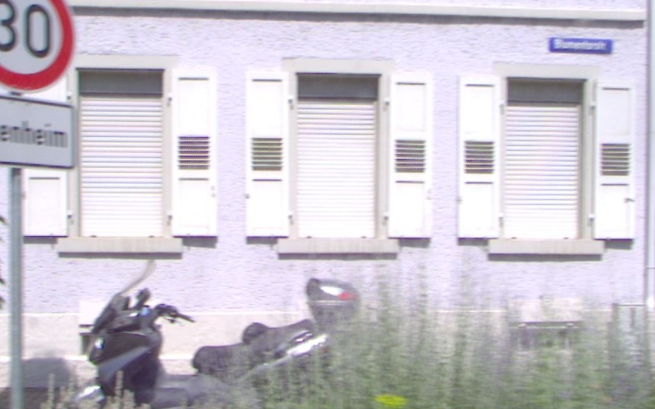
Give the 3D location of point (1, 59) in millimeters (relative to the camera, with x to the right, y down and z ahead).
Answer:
(-1516, -646, 3719)

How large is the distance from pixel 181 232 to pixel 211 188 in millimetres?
600

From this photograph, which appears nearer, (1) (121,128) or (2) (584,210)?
(1) (121,128)

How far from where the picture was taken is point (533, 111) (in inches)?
401

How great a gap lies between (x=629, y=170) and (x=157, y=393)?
21.7ft

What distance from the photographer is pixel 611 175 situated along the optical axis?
1007 centimetres

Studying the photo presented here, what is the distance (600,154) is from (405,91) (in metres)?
2.50

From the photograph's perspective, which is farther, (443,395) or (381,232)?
(381,232)

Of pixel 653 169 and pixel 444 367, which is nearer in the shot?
pixel 444 367

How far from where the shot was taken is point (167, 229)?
9361mm

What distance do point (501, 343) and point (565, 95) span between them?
23.6ft

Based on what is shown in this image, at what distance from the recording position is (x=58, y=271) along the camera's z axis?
916 centimetres

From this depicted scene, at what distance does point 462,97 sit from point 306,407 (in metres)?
4.92

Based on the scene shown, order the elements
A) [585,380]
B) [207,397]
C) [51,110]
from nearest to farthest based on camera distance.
1. [585,380]
2. [51,110]
3. [207,397]

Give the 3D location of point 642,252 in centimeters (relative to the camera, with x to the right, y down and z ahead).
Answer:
(385, 57, 1014)

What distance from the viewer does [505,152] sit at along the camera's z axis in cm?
997

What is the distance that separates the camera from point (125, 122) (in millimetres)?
9527

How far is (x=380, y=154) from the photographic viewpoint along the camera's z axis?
9757mm

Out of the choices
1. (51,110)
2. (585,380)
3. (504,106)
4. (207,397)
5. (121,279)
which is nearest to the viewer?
(585,380)

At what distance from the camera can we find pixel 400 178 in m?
9.71

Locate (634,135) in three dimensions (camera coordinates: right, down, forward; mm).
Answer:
(3723, -786, 10138)

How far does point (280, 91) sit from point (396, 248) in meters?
2.25

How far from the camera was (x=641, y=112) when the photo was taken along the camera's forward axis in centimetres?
1022
